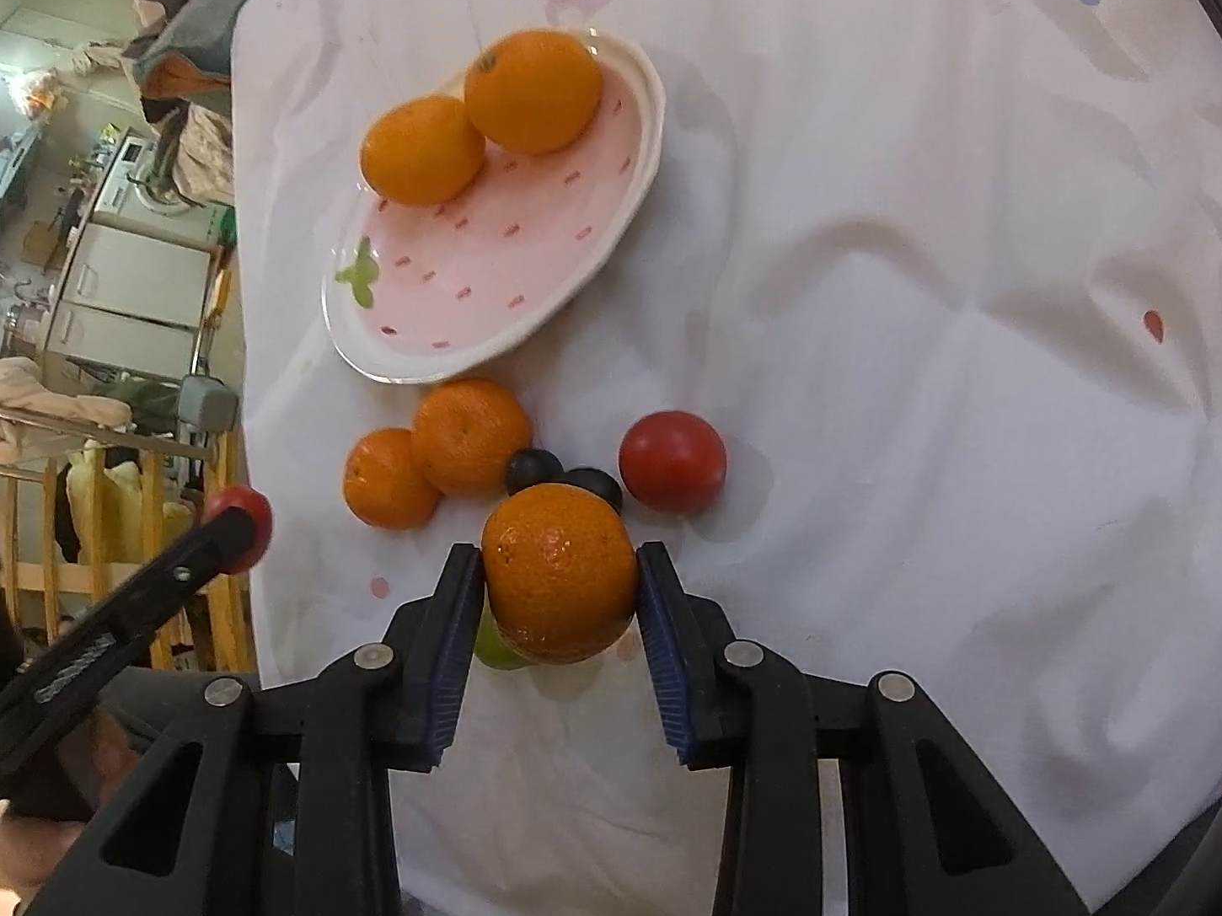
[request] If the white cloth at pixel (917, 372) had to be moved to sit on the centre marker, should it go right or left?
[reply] left
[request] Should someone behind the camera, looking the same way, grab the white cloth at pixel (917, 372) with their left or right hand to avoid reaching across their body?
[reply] right
